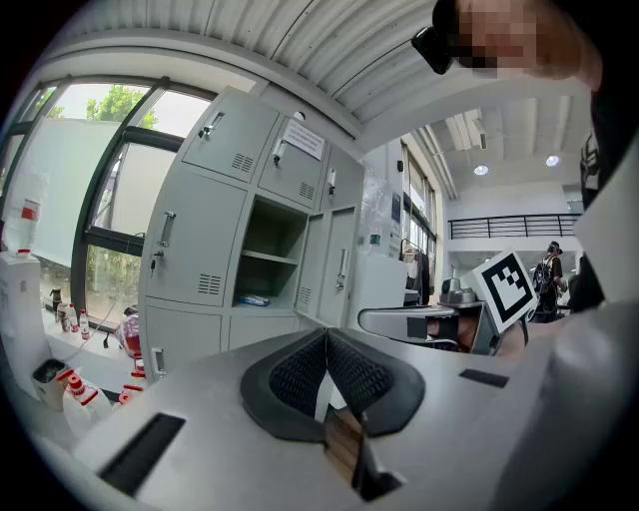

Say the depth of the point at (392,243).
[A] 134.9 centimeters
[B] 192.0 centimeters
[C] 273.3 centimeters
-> B
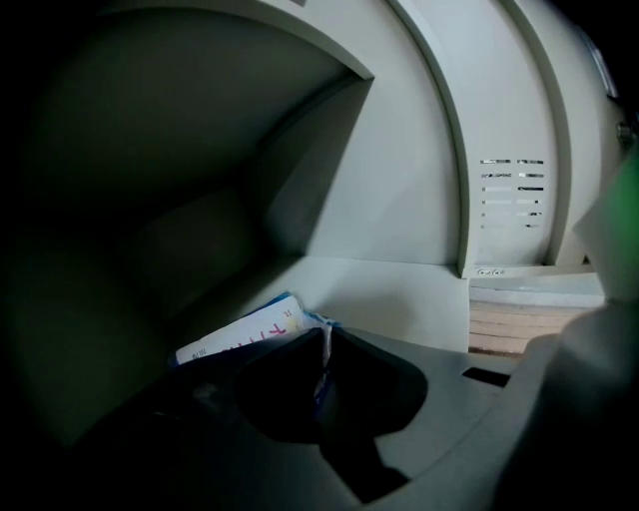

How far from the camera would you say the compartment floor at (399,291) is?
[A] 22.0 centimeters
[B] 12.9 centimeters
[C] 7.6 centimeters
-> B
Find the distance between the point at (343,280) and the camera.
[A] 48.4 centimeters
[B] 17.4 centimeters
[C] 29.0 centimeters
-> B
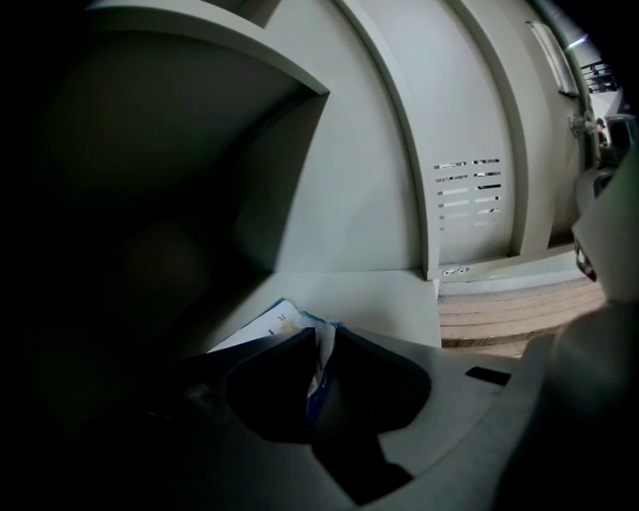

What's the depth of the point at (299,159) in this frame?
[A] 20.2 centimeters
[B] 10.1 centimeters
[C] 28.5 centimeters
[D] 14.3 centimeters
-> D
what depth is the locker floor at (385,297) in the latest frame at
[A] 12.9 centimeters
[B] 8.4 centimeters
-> A
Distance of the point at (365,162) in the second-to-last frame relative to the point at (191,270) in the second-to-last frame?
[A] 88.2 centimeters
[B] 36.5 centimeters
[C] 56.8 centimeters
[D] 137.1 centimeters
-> B
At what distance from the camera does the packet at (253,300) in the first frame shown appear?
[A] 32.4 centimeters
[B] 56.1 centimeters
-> B
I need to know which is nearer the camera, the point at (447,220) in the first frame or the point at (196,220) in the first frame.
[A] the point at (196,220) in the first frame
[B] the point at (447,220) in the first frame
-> A
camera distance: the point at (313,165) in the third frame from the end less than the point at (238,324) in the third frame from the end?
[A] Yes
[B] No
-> B
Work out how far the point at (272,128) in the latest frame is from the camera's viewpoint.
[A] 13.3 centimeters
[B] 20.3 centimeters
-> A
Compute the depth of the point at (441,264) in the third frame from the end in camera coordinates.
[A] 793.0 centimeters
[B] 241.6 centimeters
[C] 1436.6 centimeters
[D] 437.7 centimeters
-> D
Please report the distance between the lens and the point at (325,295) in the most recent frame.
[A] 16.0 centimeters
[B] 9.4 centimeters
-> A
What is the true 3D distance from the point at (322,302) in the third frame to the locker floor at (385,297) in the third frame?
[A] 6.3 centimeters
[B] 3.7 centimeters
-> A
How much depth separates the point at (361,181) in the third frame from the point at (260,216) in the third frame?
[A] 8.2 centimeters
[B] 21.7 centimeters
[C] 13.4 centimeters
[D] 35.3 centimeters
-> A
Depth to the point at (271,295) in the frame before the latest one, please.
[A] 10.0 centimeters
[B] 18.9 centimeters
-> B
